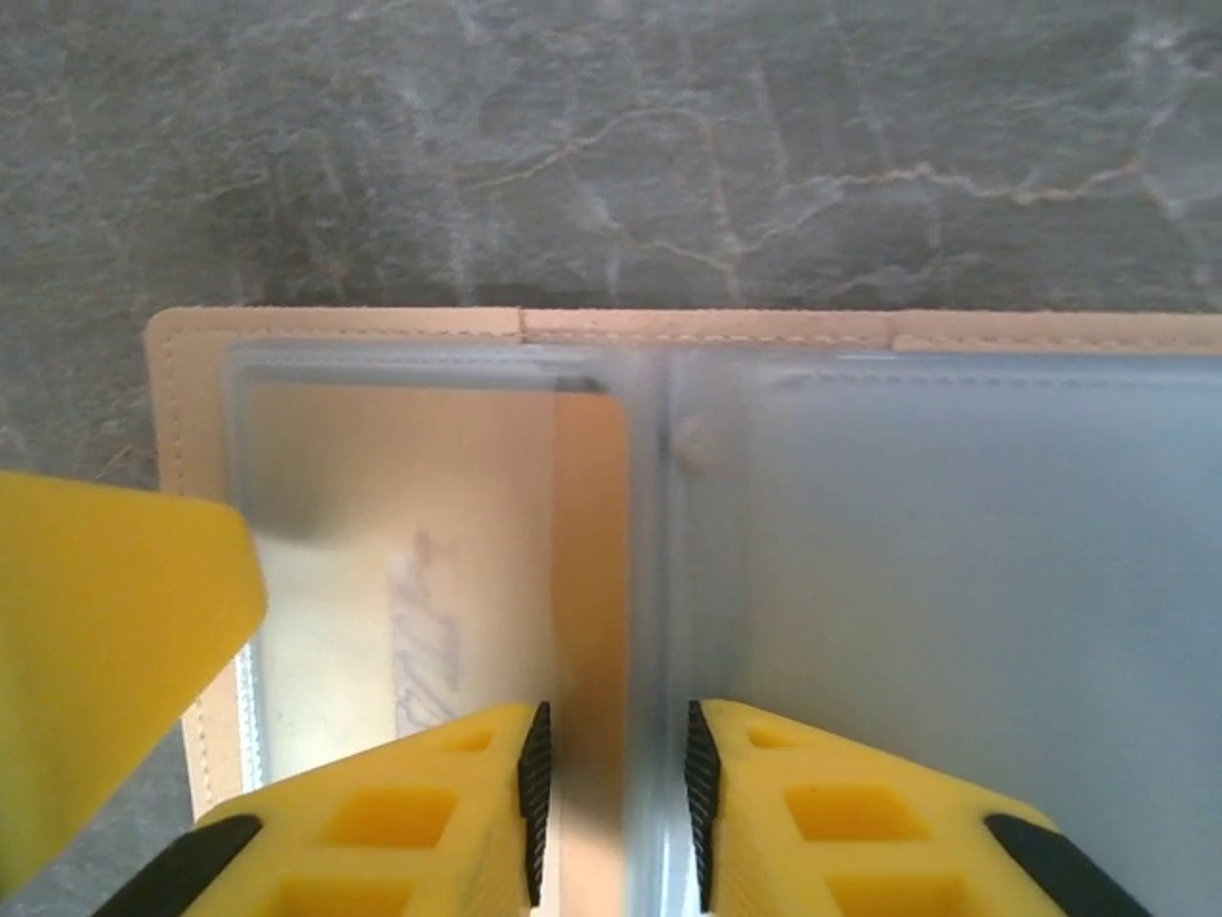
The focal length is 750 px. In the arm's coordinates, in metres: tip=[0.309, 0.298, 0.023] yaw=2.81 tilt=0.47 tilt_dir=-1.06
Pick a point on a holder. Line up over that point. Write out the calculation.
Holder: pixel (346, 325)
Going straight down, the gripper lands at: (621, 733)
Offset right in the image ≈ -0.038 m
Offset up in the image ≈ 0.050 m
Image right, in the arm's axes = (cos(yaw), sin(yaw)) = (cos(2.81), sin(2.81)) = (-0.946, 0.326)
Image up, in the arm's axes = (-sin(yaw), cos(yaw)) = (-0.326, -0.946)
Move = offset right * image right + offset up * image up = -0.038 * (-0.946, 0.326) + 0.050 * (-0.326, -0.946) = (0.020, -0.060) m
New position = tip + move = (0.309, 0.298) + (0.020, -0.060) = (0.329, 0.238) m
Distance to move = sqrt(0.020^2 + (-0.060)^2) = 0.063 m
Lined up to begin with (within 0.02 m)? 0.063 >= 0.02, so no
